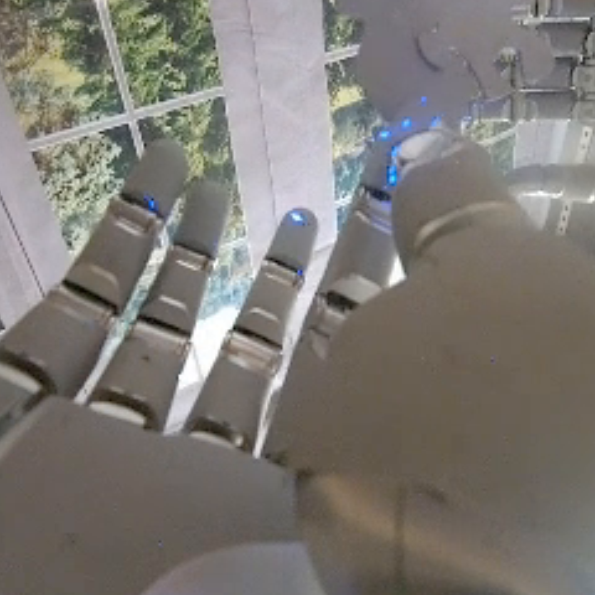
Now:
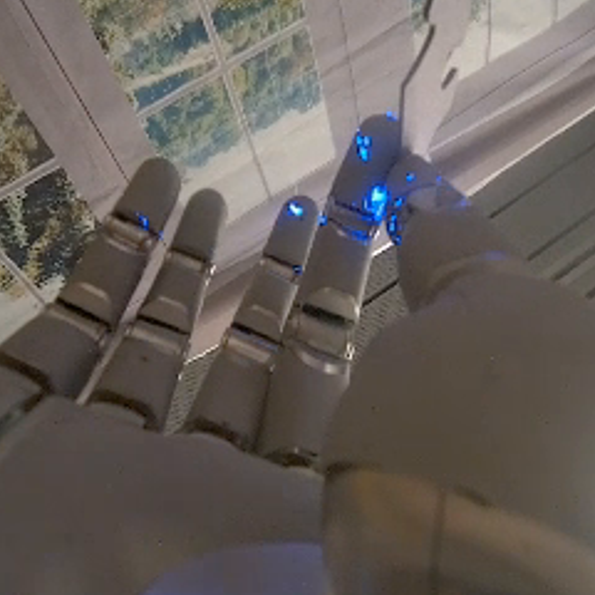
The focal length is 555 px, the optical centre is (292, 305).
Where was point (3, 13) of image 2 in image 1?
out of view
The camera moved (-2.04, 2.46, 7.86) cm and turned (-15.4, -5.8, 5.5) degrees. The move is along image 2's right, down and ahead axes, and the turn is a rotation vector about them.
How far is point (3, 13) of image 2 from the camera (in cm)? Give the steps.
In image 1: out of view, so can't triangulate
Depth by eye ≈ 51.4 cm
